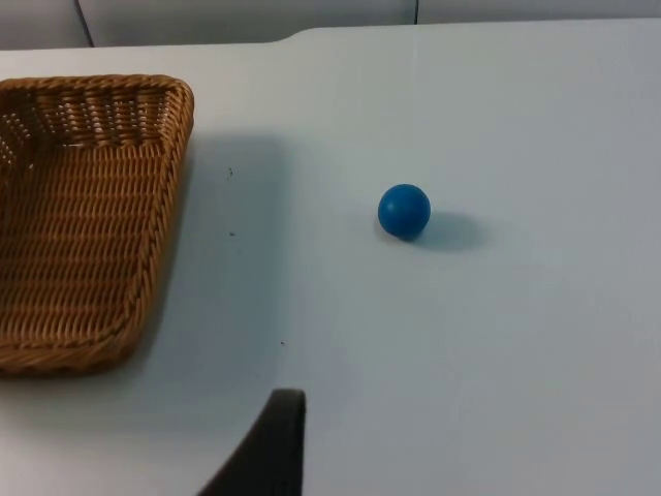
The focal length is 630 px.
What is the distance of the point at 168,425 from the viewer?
0.41 m

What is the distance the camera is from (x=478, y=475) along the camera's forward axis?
37.9 centimetres

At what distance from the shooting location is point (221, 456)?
0.39 meters

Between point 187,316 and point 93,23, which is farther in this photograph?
point 93,23

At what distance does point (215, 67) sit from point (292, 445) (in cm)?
63.1

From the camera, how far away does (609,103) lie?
0.60 m

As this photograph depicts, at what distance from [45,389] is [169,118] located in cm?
25.1

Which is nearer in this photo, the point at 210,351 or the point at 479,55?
the point at 210,351

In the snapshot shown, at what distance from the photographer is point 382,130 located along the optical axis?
590 mm

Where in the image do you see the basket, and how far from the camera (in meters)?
(156, 238), 0.443 meters

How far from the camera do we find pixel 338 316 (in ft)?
1.50

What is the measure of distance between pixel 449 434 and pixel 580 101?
0.37 meters

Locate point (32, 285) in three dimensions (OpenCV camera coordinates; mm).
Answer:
(-224, 16, 480)

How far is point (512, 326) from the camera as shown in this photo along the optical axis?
44.6 cm

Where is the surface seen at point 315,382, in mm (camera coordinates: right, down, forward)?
(-9, 79, 424)

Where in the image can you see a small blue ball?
(403,212)

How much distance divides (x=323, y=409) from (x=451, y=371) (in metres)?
0.09

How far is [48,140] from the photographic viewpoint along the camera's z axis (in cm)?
57.5

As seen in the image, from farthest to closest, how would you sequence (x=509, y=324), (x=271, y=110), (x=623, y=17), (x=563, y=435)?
(x=623, y=17) > (x=271, y=110) > (x=509, y=324) > (x=563, y=435)
